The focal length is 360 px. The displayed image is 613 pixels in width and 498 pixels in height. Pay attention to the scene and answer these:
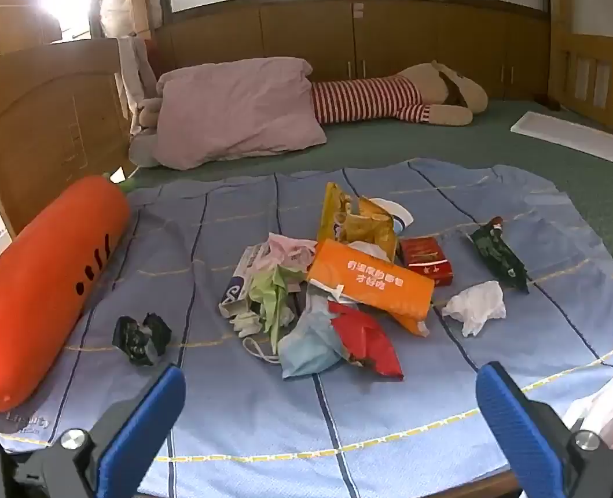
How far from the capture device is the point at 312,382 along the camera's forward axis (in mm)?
352

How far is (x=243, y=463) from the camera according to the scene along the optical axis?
28.0cm

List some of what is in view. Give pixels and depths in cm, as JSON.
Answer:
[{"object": "green wrapper", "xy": [498, 254], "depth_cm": 44.2}, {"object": "orange packet", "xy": [373, 287], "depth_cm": 36.9}, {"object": "green mat", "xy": [546, 172], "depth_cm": 73.3}, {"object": "orange carrot pillow", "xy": [37, 287], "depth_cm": 36.7}, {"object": "white crumpled tissue", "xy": [477, 306], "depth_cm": 37.9}, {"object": "red wrapper", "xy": [370, 342], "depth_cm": 33.6}]

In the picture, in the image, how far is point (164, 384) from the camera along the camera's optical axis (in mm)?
95

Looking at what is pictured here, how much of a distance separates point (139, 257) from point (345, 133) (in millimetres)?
726

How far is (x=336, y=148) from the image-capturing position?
94.6 centimetres

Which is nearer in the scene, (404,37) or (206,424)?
(206,424)

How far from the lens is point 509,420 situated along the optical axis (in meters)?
0.079

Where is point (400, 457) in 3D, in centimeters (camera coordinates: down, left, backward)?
(18.6, -8.2, -26.9)

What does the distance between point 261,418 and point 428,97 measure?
1154 mm

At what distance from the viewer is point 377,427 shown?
11.73 inches

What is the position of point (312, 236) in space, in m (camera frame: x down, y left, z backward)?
(-0.021, -0.009, -0.584)

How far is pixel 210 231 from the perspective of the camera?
0.634 m

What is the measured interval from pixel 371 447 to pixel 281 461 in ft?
0.273

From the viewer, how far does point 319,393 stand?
13.31 inches

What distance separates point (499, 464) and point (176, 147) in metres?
0.999

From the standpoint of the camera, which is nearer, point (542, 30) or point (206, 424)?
point (206, 424)

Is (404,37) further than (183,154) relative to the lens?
Yes
